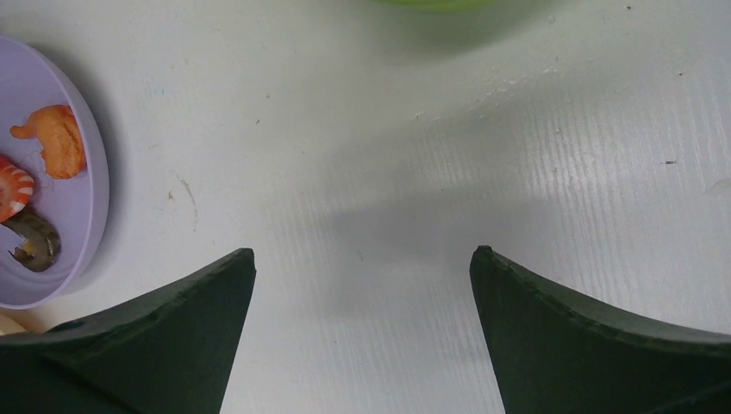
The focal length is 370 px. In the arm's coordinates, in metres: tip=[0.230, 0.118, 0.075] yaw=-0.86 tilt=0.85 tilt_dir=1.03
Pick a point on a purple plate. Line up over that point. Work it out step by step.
Purple plate: pixel (69, 202)
Where the gripper would land: (400, 233)
Gap right in the image: about -0.257 m
Gap up in the image: about 0.013 m
Image right, in the arm's axes = (cos(yaw), sin(yaw)) = (cos(-0.86), sin(-0.86)) = (0.652, -0.758)
Image up, in the arm's axes = (-sin(yaw), cos(yaw)) = (0.758, 0.652)
Move = gap right * image right + gap up * image up = -0.257 * (0.652, -0.758) + 0.013 * (0.758, 0.652) = (-0.158, 0.203) m
Goal = tip + move = (0.230, 0.118) + (-0.158, 0.203) = (0.072, 0.321) m
Length of the move = sqrt((-0.158)^2 + 0.203^2) = 0.257 m
Lined up before the move (within 0.02 m)? 0.257 >= 0.02, so no
